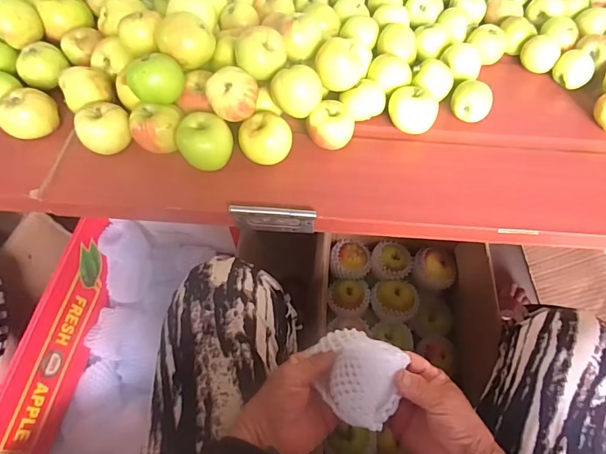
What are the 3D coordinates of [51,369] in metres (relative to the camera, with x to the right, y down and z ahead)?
(-0.359, 0.204, 0.660)

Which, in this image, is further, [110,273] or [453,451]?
[110,273]

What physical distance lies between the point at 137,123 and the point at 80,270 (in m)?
0.30

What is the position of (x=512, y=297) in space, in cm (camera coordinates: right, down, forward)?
(42.8, 14.2, 81.8)

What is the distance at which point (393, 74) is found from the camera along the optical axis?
1.843 feet

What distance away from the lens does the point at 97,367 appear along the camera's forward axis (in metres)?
0.70

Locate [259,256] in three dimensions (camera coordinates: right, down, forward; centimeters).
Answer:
(-6.9, 4.7, 71.3)

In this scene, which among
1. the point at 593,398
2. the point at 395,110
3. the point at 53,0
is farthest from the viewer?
the point at 53,0

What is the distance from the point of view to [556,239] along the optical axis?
494 mm

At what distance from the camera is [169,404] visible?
1.287ft

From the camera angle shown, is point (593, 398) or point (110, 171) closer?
point (593, 398)

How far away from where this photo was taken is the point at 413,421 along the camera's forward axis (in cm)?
40.0

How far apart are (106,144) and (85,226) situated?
0.22 m

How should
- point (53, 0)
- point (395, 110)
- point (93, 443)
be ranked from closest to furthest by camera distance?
point (395, 110)
point (53, 0)
point (93, 443)

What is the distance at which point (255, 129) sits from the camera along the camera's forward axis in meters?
0.52

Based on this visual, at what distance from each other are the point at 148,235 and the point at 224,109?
332mm

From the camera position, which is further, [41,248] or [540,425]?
[41,248]

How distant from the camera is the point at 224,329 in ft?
1.34

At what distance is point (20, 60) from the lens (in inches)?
23.46

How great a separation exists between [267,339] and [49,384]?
41.1cm

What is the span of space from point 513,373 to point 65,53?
2.310 ft

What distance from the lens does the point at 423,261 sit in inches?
31.05

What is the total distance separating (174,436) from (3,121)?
0.43m
